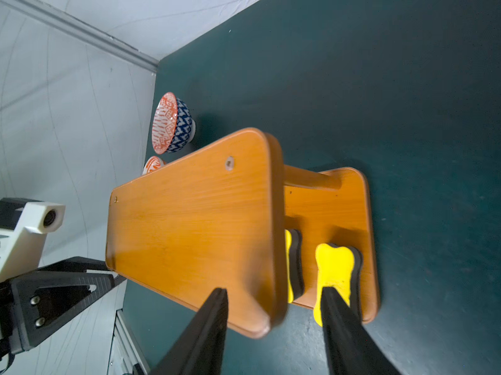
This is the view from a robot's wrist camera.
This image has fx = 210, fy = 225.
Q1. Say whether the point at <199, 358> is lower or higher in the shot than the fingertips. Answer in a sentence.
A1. The point at <199, 358> is lower in the shot.

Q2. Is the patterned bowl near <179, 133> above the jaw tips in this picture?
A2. Yes.

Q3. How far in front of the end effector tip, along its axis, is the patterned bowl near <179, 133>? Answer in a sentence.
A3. That'd be 33.6cm.

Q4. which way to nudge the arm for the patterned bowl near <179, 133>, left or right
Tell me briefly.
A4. Looks like left.

